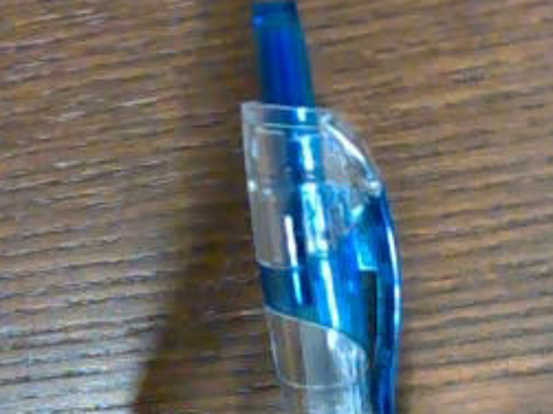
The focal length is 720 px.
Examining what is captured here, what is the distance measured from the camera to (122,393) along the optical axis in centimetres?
9.8

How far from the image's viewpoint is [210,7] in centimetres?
8.4

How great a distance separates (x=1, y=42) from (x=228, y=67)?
0.091 feet

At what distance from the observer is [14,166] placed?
0.09 meters

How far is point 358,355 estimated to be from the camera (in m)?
0.09

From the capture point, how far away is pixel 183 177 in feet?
0.29

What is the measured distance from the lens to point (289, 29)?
7.7 cm

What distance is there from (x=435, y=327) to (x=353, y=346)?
0.01 meters

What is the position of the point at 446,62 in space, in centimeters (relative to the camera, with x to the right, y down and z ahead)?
(1.9, -1.6, 8.2)

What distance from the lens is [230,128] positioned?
8.7cm

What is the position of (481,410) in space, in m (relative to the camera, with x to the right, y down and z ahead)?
(0.027, 0.027, 0.091)

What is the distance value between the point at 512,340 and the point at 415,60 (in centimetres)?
3.7

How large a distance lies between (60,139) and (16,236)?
15 mm

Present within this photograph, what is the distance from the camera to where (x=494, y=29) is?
0.263ft

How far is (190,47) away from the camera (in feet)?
0.28

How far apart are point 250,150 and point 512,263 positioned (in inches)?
1.36

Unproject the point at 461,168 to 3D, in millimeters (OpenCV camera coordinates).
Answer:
(22, -4, 84)

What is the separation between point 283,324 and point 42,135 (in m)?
0.04
